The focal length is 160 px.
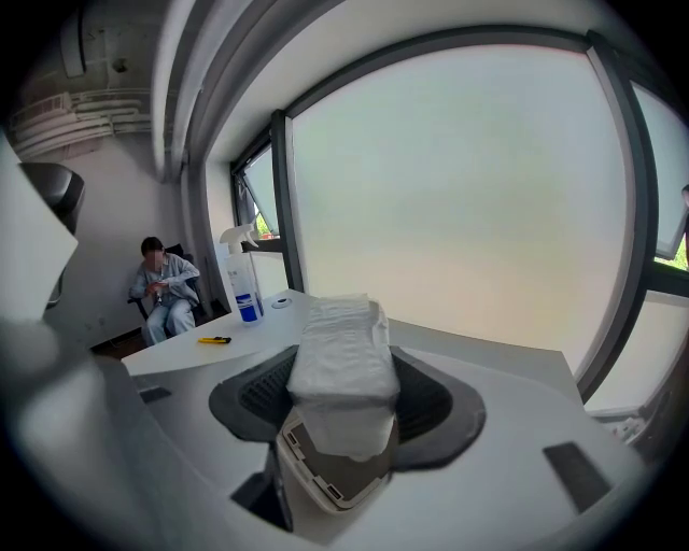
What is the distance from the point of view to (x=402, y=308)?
0.726 meters

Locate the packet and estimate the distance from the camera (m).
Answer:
(342, 345), 0.080 m

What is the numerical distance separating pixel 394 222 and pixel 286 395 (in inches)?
26.50

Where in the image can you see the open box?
(322, 474)

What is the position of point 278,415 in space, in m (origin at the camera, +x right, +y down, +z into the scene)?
(-0.033, 0.070, 0.060)

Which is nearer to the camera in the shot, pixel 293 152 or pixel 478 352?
pixel 478 352

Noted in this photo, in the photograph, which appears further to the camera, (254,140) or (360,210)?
(254,140)

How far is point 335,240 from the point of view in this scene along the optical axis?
0.855 metres

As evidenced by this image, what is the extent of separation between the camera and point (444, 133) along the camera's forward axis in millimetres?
432

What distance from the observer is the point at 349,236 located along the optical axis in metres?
0.795

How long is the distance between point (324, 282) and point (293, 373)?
0.925m

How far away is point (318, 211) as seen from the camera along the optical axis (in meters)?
0.871

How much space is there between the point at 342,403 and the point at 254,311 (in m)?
0.372

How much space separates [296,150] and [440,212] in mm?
898

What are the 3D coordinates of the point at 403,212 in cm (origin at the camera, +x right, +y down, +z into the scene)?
(22.4, -23.6, 61.3)

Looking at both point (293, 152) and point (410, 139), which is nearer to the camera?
point (410, 139)

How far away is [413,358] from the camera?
69 mm

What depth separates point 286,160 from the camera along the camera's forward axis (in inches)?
33.60

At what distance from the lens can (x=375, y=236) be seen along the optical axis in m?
0.713
